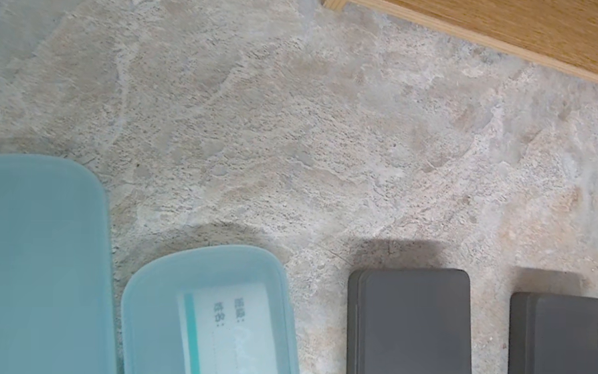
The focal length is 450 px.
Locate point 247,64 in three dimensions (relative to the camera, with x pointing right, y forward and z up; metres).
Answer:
(-0.026, 0.255, 0.063)

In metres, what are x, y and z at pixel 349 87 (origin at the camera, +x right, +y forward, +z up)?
(0.031, 0.268, 0.056)

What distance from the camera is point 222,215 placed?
0.245 m

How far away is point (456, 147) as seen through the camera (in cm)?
28.2

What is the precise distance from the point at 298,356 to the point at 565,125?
9.61 inches

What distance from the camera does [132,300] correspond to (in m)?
0.218

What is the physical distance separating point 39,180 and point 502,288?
0.256 metres

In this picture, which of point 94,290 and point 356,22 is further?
point 356,22

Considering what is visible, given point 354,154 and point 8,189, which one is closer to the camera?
point 8,189

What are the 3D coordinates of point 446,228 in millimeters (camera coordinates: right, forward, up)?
(94, 275, -25)

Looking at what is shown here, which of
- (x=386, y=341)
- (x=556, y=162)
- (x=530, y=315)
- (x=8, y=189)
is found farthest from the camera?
(x=556, y=162)

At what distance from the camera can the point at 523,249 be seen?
287 millimetres

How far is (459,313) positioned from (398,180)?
81 millimetres

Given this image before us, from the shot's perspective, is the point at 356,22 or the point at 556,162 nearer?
the point at 356,22

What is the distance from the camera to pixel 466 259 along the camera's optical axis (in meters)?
0.276

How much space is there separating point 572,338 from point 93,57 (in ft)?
1.008

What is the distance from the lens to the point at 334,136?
263 millimetres

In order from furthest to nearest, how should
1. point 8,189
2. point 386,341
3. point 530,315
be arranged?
point 530,315 > point 386,341 > point 8,189

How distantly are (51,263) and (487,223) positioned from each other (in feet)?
0.766

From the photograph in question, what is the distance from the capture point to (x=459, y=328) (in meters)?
0.242

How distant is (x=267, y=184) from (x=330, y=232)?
4.3 centimetres

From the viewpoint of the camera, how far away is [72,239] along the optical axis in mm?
215

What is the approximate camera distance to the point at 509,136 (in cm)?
29.3
